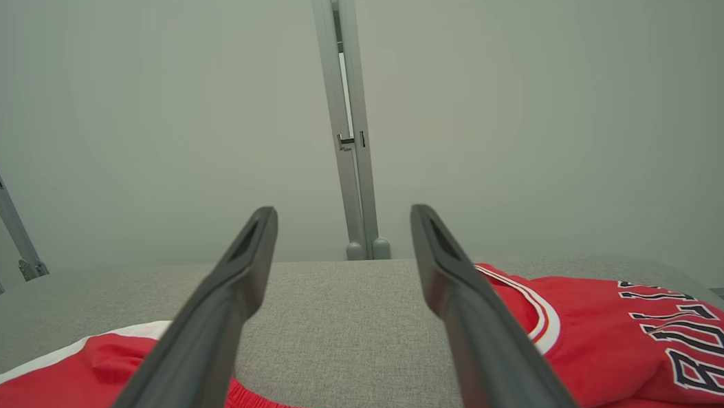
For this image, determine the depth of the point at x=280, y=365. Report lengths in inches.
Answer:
11.9 inches
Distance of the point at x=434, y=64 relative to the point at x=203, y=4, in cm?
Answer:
43.9 centimeters
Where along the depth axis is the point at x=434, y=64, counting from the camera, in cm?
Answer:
60.5 centimeters
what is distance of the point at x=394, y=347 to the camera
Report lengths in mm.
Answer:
316 millimeters
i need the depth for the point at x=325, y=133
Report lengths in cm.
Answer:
66.0 centimeters
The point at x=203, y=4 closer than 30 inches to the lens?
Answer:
Yes
